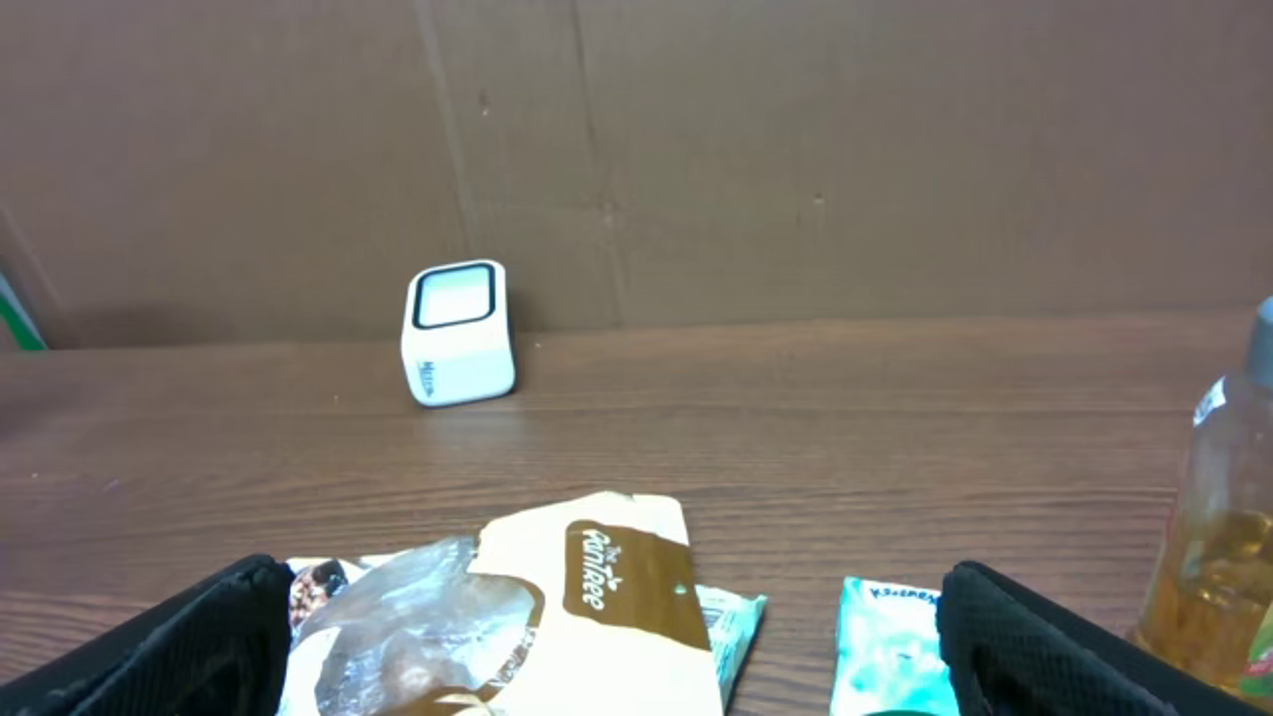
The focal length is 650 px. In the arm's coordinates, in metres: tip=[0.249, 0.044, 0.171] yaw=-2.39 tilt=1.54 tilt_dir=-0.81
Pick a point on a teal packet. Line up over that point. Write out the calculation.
Teal packet: at (890, 667)
Spot straight below the gripper: below the picture
Error right in the picture ≈ 0.081 m
Error up in the picture ≈ 0.102 m
Picture right, in the arm's axes = (cos(yaw), sin(yaw)) = (cos(-2.39), sin(-2.39)) = (-0.731, -0.683)
Picture up, in the arm's axes = (-sin(yaw), cos(yaw)) = (0.683, -0.731)
Move = error right × picture right + error up × picture up = 0.081 × (-0.731, -0.683) + 0.102 × (0.683, -0.731) = (0.010, -0.130) m
Goal = tip + move = (0.249, 0.044) + (0.010, -0.130) = (0.259, -0.086) m
Distance to move = √(0.010² + (-0.130)²) = 0.130 m
Already lined up (within 0.02 m)? 0.130 ≥ 0.02, so no
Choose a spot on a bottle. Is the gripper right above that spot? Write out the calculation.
Bottle: at (1204, 627)
Spot straight below the gripper: below the picture
Error right in the picture ≈ 0.183 m
Error up in the picture ≈ 0.089 m
Picture right, in the arm's axes = (cos(yaw), sin(yaw)) = (cos(-2.39), sin(-2.39)) = (-0.731, -0.683)
Picture up, in the arm's axes = (-sin(yaw), cos(yaw)) = (0.683, -0.731)
Move = error right × picture right + error up × picture up = 0.183 × (-0.731, -0.683) + 0.089 × (0.683, -0.731) = (-0.073, -0.190) m
Goal = tip + move = (0.249, 0.044) + (-0.073, -0.190) = (0.176, -0.146) m
Distance to move = √((-0.073)² + (-0.190)²) = 0.204 m
Lined up (within 0.02 m)? 0.204 ≥ 0.02, so no
